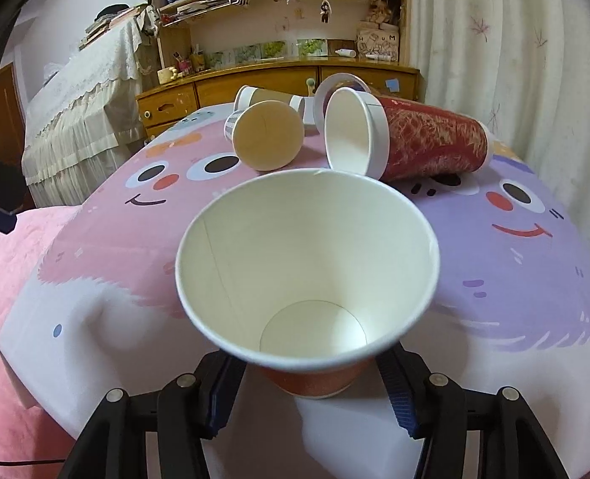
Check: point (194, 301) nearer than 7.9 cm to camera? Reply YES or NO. YES
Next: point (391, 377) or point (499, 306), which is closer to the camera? point (391, 377)
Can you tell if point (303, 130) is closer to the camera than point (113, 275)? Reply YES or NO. NO
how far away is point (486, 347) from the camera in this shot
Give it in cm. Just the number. 10.7
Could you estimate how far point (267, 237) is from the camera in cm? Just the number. 10.4
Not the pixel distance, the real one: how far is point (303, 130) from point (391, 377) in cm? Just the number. 24.3
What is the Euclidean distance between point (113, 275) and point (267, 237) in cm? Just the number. 16.0
